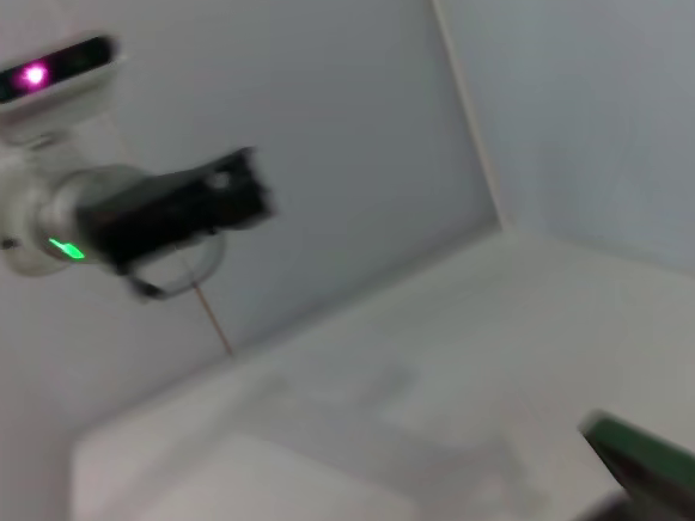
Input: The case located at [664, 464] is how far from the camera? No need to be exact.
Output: Approximately 15 in.
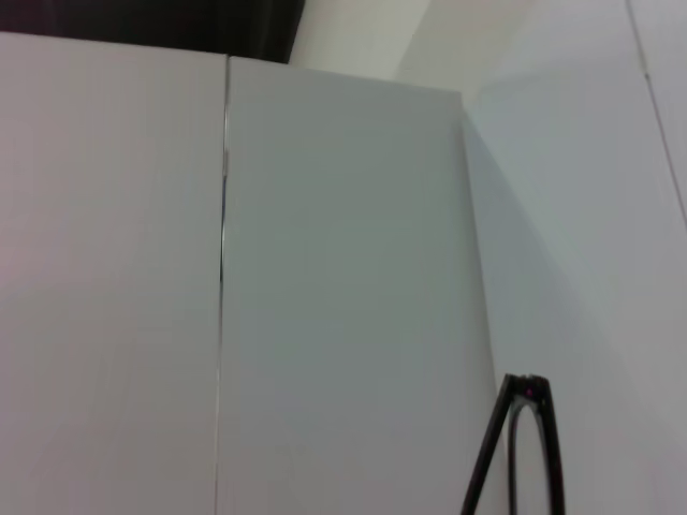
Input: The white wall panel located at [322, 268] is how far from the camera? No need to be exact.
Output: Approximately 34 in.
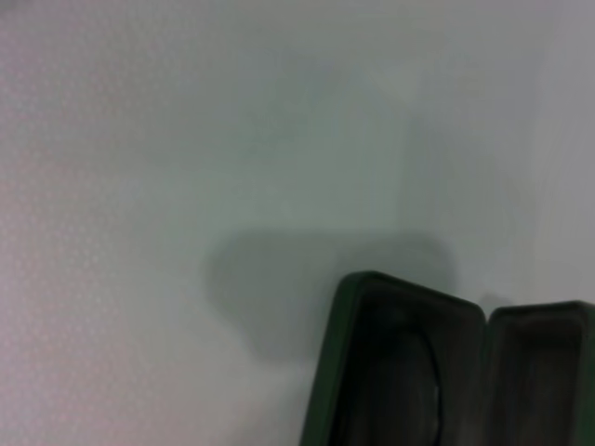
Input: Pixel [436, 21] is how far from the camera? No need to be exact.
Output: Approximately 10 in.
